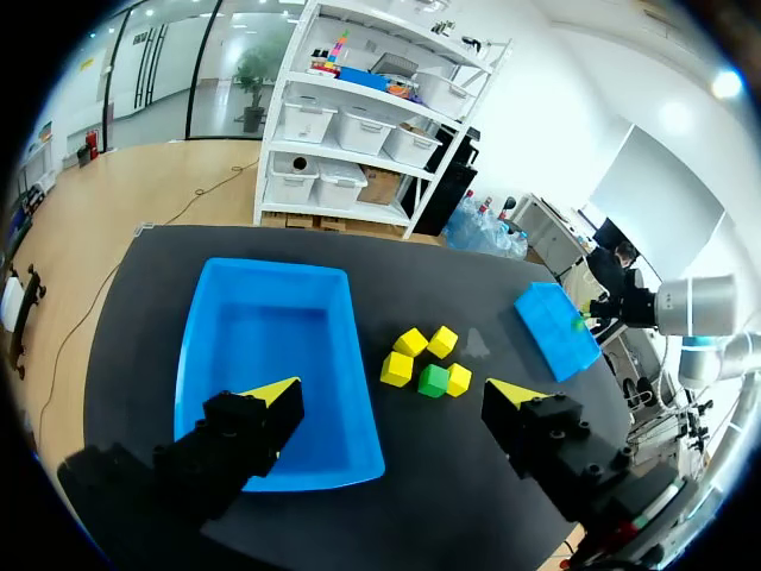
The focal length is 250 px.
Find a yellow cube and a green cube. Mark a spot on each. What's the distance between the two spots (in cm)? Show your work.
Yellow cube: pixel (397, 365), depth ≈ 29.0 cm
Green cube: pixel (434, 377), depth ≈ 29.7 cm
Gap across the image ≈ 5.0 cm
Depth gap = 29.7 - 29.0 = 0.7 cm
Distance = sqrt(gap across the image^2 + depth gap^2) = sqrt(5.0^2 + 0.7^2) = 5.0 cm
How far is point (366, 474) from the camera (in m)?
0.160
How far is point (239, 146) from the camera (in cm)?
197.9
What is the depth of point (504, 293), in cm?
56.2
